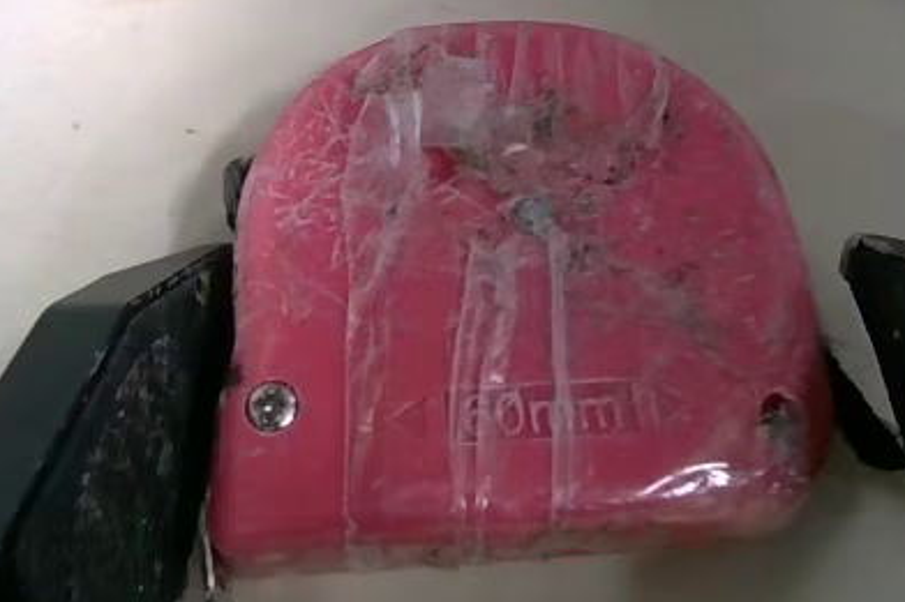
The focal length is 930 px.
In reality, the red tape measure is 5.5 centimeters wide.
